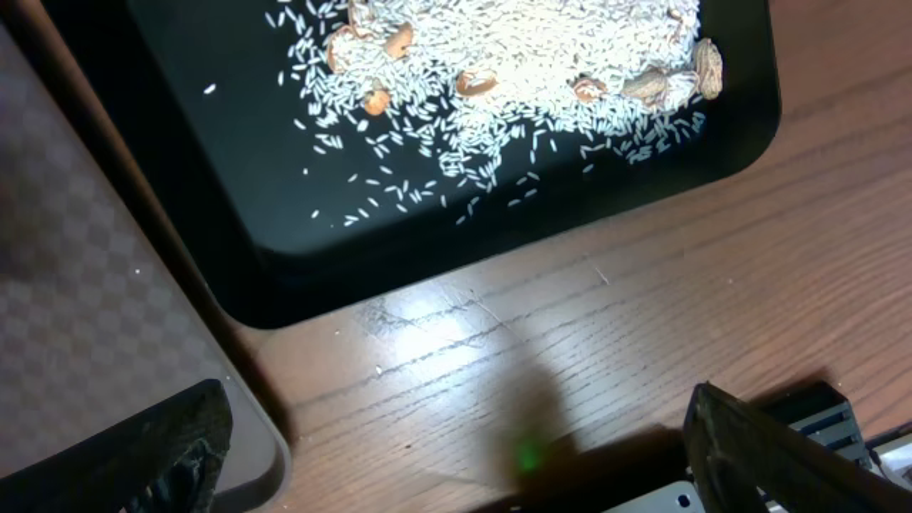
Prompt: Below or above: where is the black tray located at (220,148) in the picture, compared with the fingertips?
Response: above

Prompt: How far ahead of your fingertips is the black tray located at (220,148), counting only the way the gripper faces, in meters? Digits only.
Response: 0.165

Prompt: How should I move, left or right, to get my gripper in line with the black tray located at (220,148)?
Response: left

